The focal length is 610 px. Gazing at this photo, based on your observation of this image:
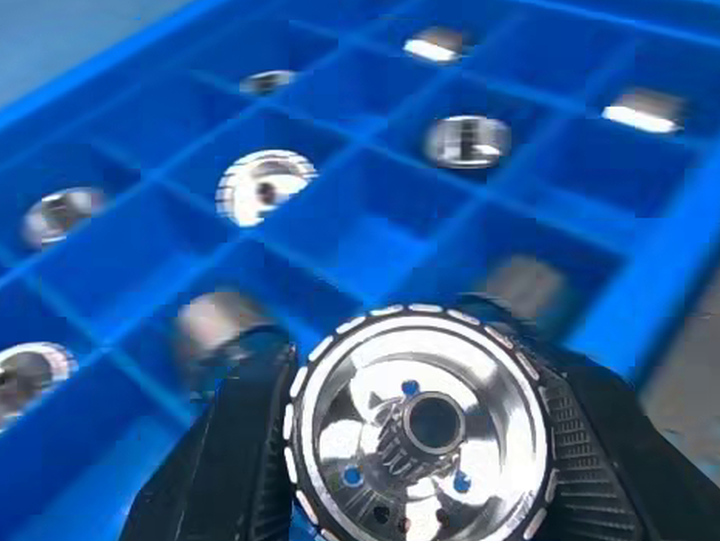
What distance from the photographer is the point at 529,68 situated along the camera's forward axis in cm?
28.8

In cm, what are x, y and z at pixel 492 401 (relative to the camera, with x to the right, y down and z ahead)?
(1.8, 1.8, 8.4)

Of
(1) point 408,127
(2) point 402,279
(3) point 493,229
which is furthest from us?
(1) point 408,127

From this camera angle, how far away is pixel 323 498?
0.258 feet

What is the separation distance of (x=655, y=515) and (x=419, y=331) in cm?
3.8

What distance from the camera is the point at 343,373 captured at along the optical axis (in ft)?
0.283

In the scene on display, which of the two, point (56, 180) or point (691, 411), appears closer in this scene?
point (691, 411)

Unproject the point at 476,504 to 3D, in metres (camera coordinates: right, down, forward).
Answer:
(0.015, 0.030, 0.079)

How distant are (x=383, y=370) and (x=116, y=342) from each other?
0.374 ft

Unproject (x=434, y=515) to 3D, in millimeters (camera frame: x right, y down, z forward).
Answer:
(10, 32, 79)

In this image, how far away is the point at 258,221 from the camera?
203 mm

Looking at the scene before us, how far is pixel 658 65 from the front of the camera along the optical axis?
0.846 feet

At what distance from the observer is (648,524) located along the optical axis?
61mm

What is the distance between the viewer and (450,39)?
28.1 centimetres

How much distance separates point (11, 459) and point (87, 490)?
0.026 meters

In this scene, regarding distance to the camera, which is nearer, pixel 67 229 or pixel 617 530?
pixel 617 530

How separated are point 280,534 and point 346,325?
29 mm

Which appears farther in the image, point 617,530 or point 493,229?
point 493,229

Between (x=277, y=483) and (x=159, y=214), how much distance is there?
0.572 feet

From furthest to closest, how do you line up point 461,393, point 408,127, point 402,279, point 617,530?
point 408,127, point 402,279, point 461,393, point 617,530

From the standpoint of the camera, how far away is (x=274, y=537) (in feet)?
0.238

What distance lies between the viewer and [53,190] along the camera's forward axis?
244mm

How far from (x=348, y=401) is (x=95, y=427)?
0.402 ft
